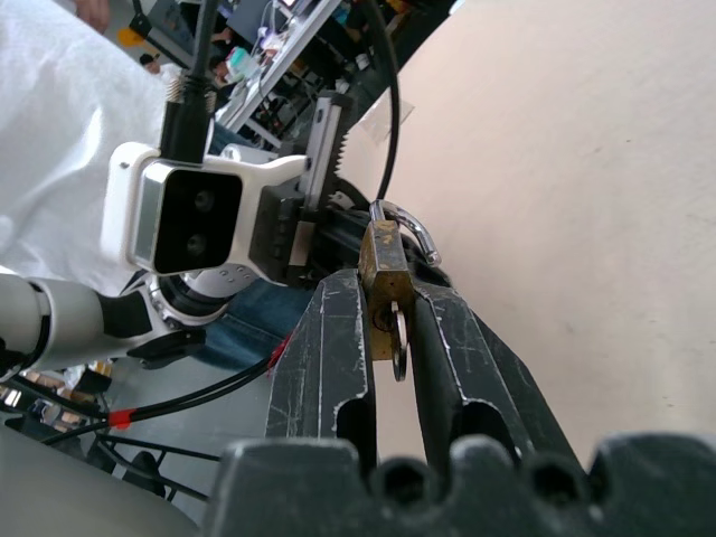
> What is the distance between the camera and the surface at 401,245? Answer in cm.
About 9.5 cm
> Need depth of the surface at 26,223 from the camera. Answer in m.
About 0.583 m
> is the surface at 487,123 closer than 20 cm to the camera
No
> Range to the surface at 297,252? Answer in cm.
About 17.5 cm
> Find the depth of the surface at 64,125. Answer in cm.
About 57.7 cm
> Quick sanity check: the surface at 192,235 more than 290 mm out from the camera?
No
